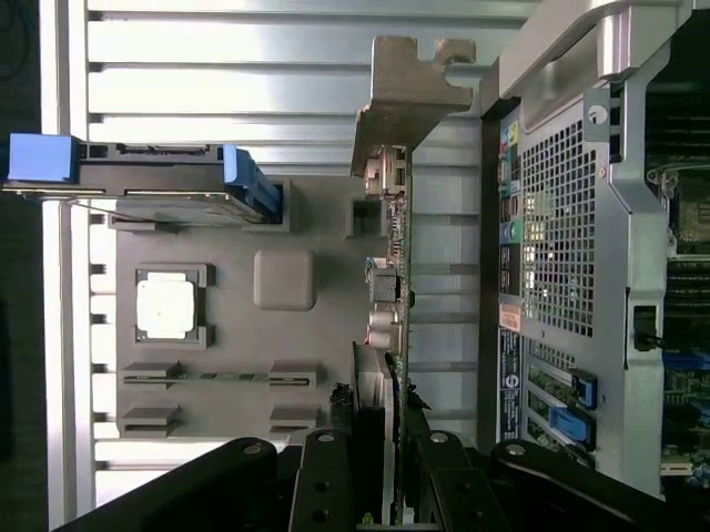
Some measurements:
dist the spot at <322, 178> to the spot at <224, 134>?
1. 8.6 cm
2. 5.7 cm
1
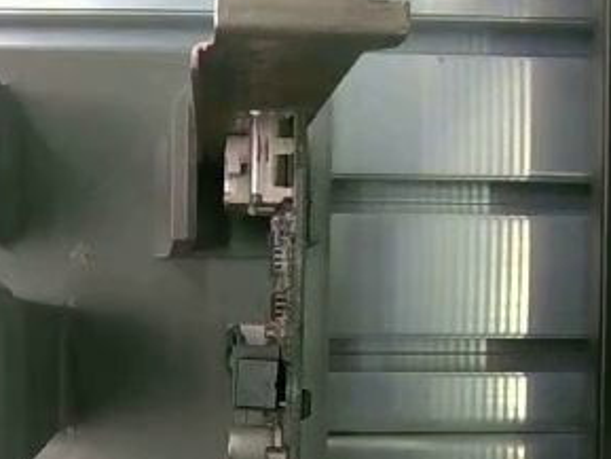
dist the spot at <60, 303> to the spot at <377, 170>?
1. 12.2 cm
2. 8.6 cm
2
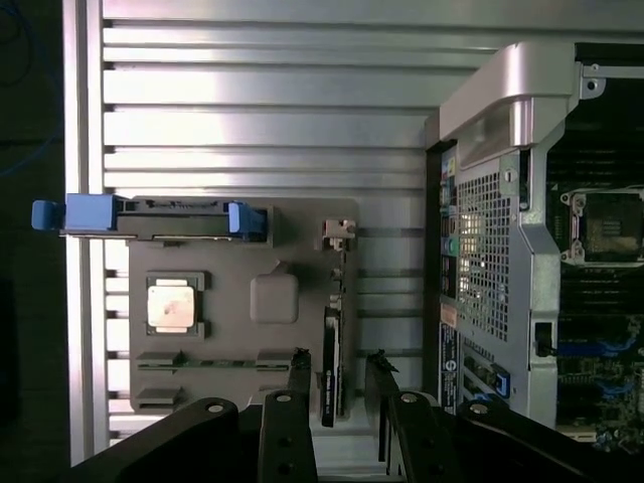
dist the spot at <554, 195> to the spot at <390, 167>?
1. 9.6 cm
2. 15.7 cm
2
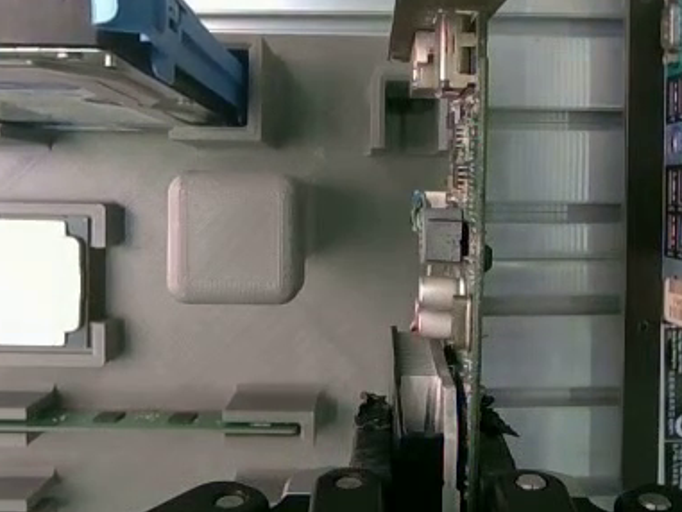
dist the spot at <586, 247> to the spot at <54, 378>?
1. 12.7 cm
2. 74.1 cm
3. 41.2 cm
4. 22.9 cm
4
